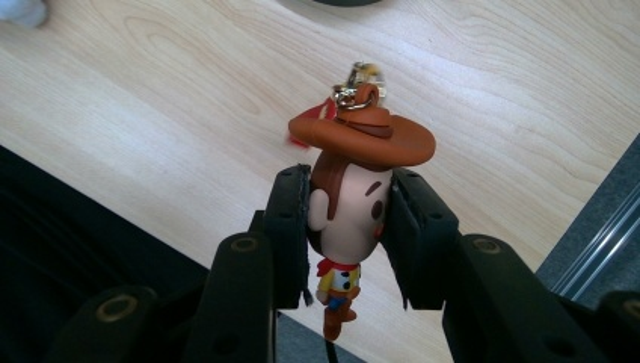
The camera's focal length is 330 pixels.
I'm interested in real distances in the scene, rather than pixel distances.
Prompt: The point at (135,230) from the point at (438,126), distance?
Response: 27.2 cm.

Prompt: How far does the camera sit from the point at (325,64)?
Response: 26.2 cm.

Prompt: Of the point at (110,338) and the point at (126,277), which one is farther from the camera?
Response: The point at (126,277).

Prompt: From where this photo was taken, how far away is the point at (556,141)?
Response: 27.4 cm.

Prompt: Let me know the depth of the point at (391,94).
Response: 26.6 cm.

